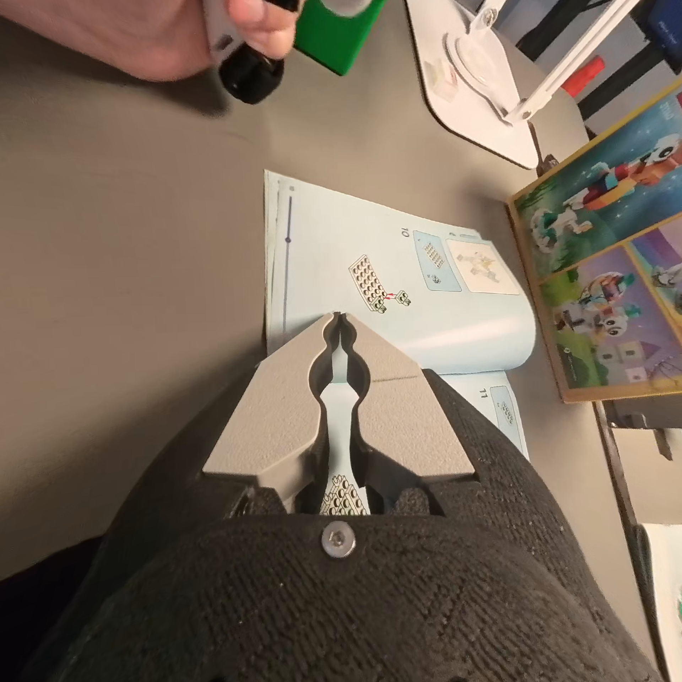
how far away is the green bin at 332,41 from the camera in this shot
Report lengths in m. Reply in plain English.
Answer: The scene depth at the green bin at 332,41 is 0.198 m.
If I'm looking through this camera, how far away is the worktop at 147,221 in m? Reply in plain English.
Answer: From the viewpoint of this photo, the worktop at 147,221 is 0.131 m away.
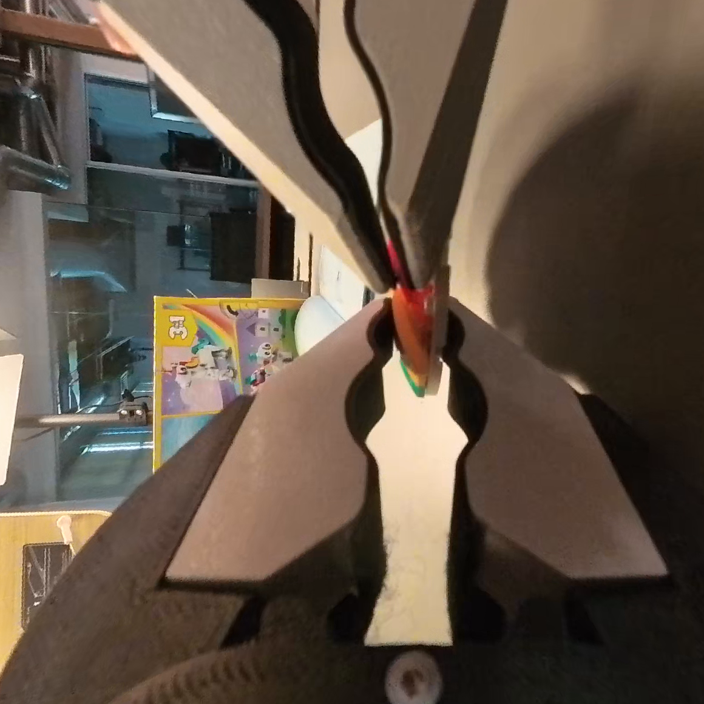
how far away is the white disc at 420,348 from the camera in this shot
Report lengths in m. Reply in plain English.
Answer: The scene depth at the white disc at 420,348 is 0.113 m.
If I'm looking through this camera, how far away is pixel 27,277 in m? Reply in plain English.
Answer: From the viewpoint of this photo, pixel 27,277 is 4.794 m away.
